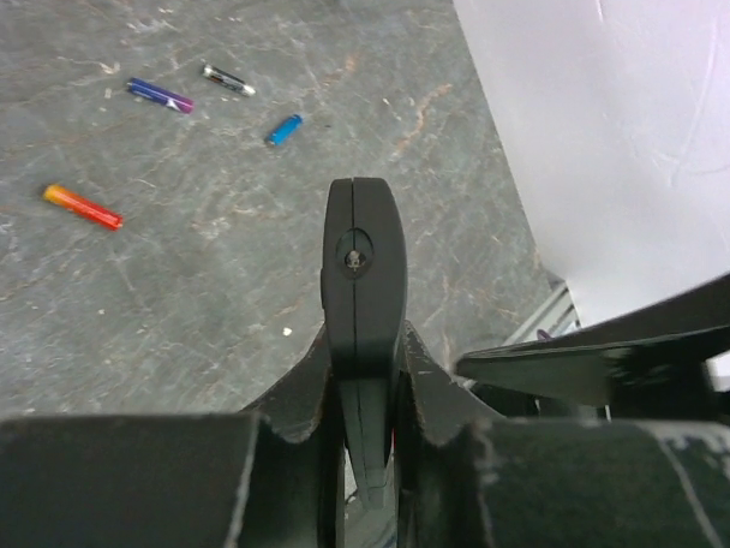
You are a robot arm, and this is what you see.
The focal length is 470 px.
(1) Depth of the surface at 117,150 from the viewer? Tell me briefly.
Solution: The surface at 117,150 is at a depth of 12.5 in.
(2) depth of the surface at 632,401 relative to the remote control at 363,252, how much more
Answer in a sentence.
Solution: From the viewpoint, the surface at 632,401 is farther than the remote control at 363,252 by approximately 4.6 in.
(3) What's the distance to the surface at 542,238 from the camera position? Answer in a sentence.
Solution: From the viewpoint of this photo, the surface at 542,238 is 28.5 in away.
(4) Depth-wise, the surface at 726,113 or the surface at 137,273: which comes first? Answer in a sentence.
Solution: Of the two, the surface at 726,113 and the surface at 137,273, the one nearest the camera is the surface at 137,273.
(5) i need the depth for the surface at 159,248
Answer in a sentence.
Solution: The surface at 159,248 lies at roughly 12.8 in from the camera.
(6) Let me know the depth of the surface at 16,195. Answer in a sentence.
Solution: Seen from the camera, the surface at 16,195 lies at a depth of 10.8 in.
